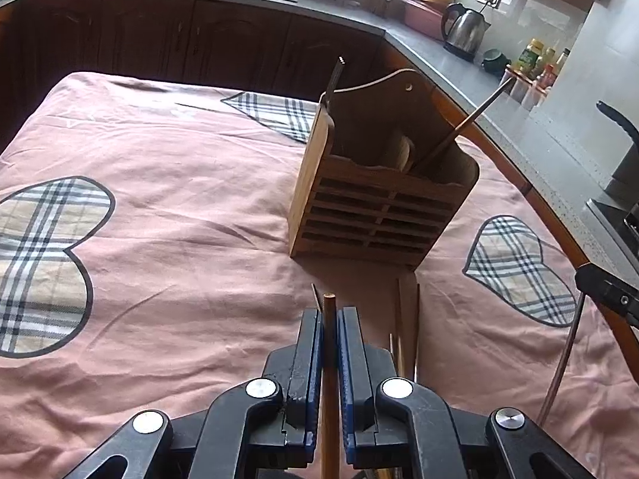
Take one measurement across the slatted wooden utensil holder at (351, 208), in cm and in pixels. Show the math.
Physical span: about 18.3 cm
Opposite edges: (376, 261), (395, 71)
Apparent span = sqrt((395 - 376)^2 + (261 - 71)^2) = 191 px
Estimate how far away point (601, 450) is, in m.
0.252
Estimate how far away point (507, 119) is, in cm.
81.2
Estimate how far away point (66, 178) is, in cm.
31.6
